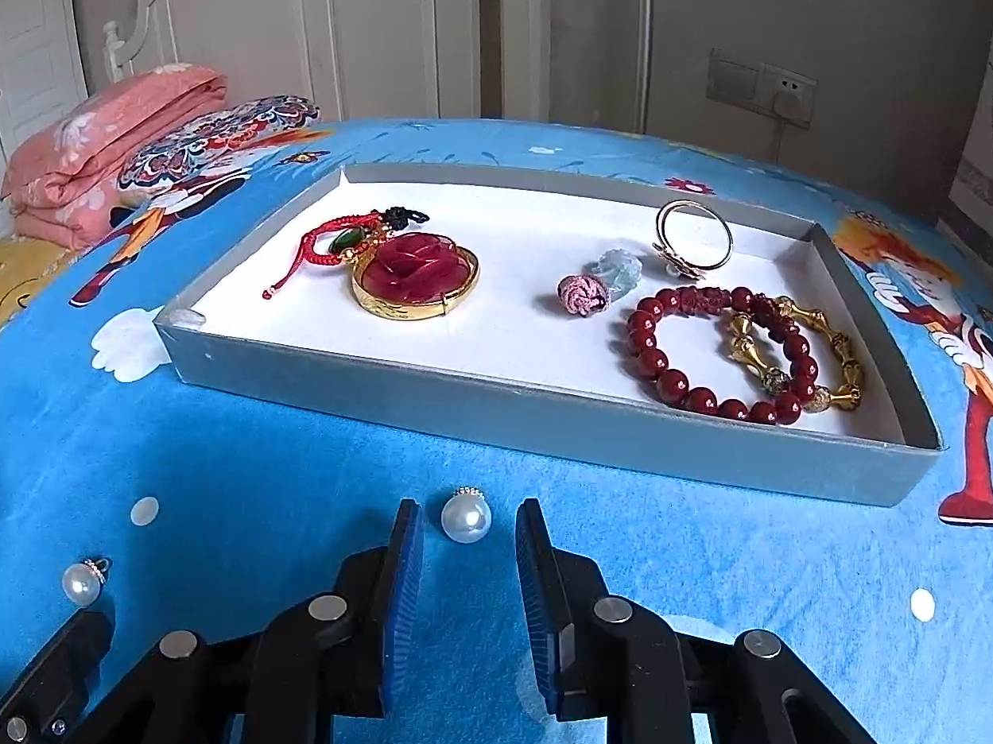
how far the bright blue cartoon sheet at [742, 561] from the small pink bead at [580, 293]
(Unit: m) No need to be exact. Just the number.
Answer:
0.12
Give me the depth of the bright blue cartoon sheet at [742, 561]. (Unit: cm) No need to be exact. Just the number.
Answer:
12
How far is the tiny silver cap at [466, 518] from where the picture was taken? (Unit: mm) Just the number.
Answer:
129
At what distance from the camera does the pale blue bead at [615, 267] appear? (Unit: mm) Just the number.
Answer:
207
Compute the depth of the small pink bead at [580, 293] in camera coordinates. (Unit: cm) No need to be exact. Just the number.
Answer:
19
